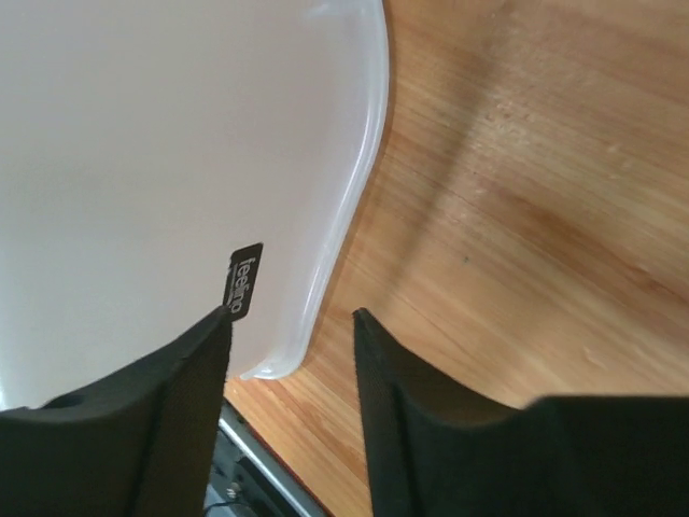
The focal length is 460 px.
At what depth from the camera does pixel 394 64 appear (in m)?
0.173

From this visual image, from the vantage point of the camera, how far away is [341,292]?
23.5 centimetres

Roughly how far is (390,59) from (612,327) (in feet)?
0.396

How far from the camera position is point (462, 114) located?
16.4 centimetres

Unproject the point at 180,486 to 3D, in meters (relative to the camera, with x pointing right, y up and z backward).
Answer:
(-0.033, -0.046, -0.090)

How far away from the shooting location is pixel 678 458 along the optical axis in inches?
1.31

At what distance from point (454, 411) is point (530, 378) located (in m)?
0.129

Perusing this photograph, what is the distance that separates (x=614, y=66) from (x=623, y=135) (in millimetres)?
19

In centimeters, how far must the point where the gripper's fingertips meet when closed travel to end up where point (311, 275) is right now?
8.5

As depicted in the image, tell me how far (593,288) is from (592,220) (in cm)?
2.3

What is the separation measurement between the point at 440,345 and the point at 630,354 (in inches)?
2.80

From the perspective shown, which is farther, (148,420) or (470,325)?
(470,325)

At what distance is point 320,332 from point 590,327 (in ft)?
0.447

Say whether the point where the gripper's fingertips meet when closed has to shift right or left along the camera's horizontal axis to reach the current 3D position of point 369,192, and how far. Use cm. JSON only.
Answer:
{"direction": "right", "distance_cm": 2.8}

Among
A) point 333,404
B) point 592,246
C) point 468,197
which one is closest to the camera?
point 592,246

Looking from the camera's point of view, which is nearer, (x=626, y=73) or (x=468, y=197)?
(x=626, y=73)

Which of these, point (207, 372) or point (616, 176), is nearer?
point (207, 372)

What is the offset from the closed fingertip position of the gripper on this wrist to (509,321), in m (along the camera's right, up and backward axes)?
(0.080, -0.005, -0.033)

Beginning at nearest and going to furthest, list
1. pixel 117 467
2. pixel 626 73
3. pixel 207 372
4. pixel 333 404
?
pixel 117 467
pixel 207 372
pixel 626 73
pixel 333 404

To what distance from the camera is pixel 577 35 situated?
135mm

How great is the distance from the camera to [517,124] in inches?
6.05

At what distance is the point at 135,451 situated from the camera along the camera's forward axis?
0.218 feet

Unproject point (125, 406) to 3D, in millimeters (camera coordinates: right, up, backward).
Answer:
(-33, -22, -67)

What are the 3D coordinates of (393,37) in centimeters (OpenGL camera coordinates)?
(1.8, 8.1, -16.9)

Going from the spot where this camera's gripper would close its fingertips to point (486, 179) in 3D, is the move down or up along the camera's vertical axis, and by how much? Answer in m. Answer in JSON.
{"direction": "up", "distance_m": 0.047}

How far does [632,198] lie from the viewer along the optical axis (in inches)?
5.55

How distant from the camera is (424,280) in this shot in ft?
0.655
